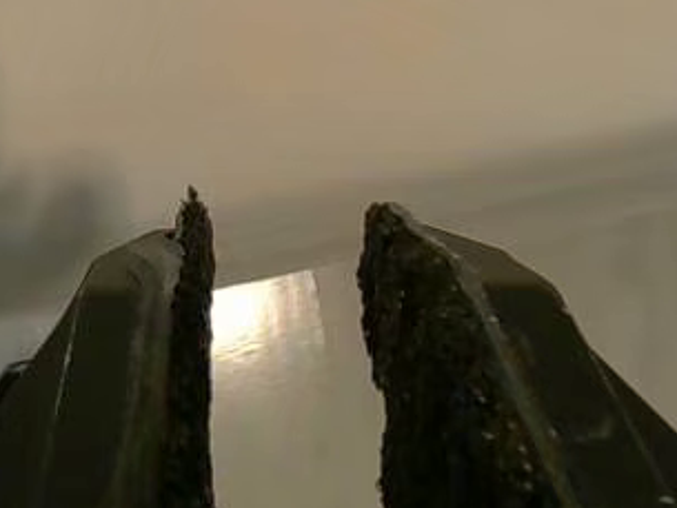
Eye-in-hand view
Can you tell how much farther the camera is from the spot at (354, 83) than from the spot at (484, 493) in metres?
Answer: Roughly 0.156 meters.
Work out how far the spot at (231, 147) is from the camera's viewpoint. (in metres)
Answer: Roughly 0.218 meters.
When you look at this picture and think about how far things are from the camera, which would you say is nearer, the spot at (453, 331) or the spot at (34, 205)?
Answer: The spot at (453, 331).
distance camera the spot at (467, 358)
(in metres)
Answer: Roughly 0.077 meters.
